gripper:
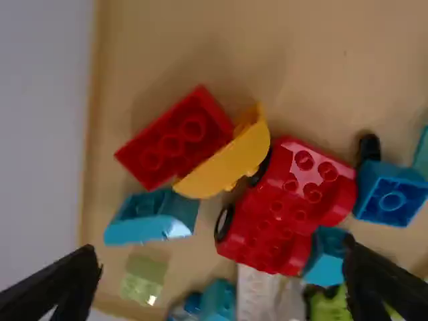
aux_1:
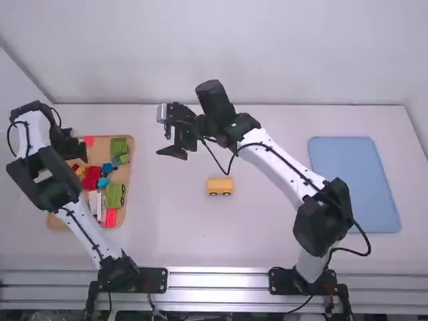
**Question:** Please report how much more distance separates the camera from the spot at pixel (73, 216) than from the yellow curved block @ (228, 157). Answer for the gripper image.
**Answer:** Roughly 3.2 in

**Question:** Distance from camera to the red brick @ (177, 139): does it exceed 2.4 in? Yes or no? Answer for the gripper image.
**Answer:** Yes

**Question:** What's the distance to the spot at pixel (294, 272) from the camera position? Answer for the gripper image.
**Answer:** Roughly 6.9 in

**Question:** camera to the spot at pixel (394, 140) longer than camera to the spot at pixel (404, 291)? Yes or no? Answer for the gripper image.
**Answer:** Yes

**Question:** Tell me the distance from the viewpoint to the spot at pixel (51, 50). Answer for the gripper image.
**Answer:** Roughly 6.1 in

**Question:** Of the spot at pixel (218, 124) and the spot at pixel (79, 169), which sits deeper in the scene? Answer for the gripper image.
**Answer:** The spot at pixel (79, 169)

